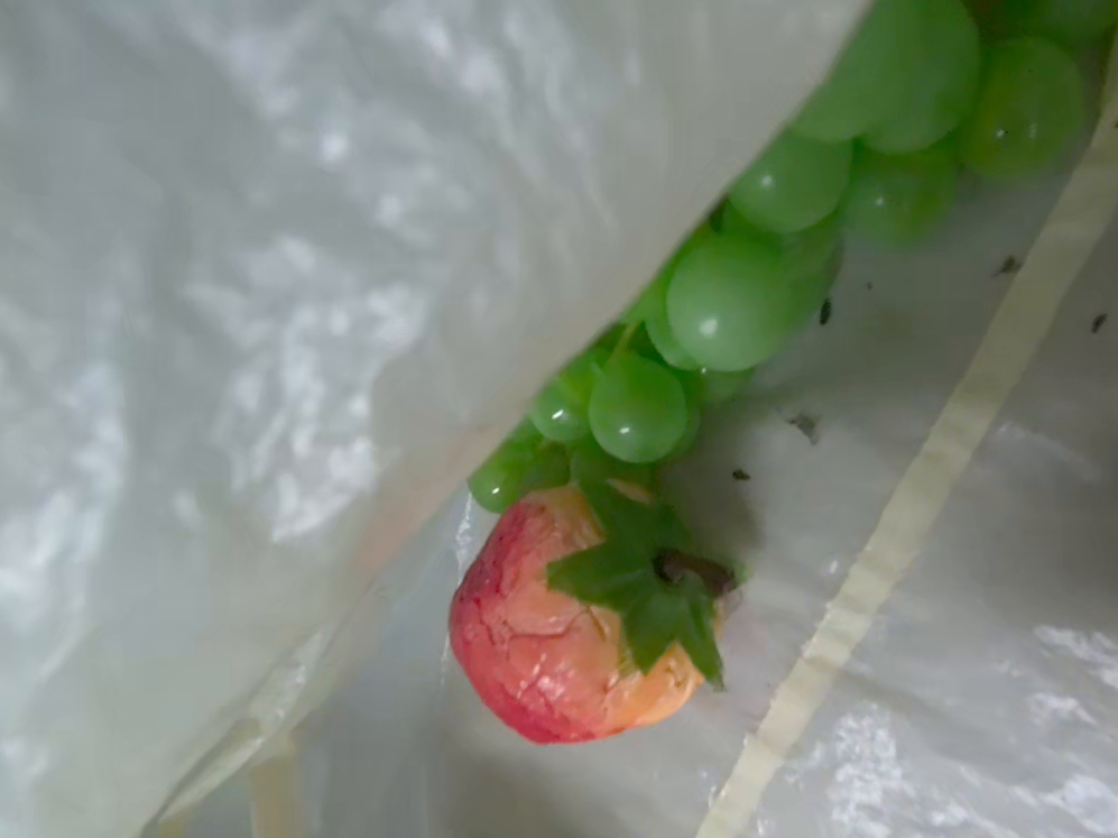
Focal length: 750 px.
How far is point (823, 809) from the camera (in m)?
0.159
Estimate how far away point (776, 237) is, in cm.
10.9
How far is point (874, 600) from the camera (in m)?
0.146
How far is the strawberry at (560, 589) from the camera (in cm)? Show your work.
True size ≈ 4.8 cm
Edges: (497, 523), (677, 711)
Apparent size = √((677 − 497)² + (711 − 523)²) = 260 px
Depth = focal length × true size ÷ apparent size = 750 × 4.8 ÷ 260 = 13.8 cm
